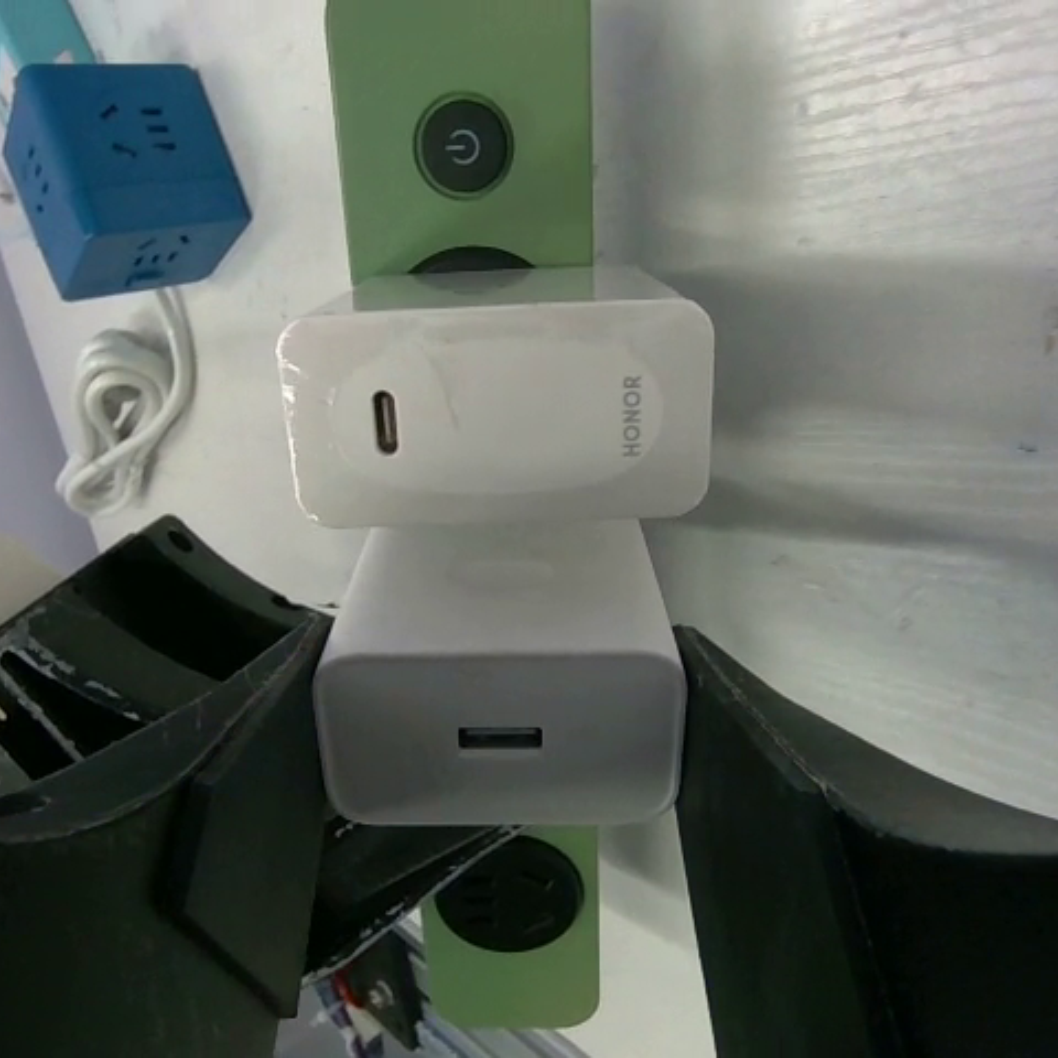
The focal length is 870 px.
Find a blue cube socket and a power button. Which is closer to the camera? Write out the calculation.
Blue cube socket: at (120, 159), depth: about 28.7 cm
Power button: at (461, 133), depth: about 15.2 cm
Comparison: 15.2 < 28.7
Answer: power button
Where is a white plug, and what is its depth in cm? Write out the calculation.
Pixel: (545, 395)
Edge pixels: (284, 403), (709, 390)
Apparent size = sqrt((709 - 284)^2 + (403 - 390)^2) = 425 px
Actual size: about 5.4 cm
Distance from the camera = focal length * actual size / apparent size = 870 * 5.4 / 425 = 11.1 cm
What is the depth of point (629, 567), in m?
0.141
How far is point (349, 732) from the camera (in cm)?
12.2
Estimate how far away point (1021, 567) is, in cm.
15.2
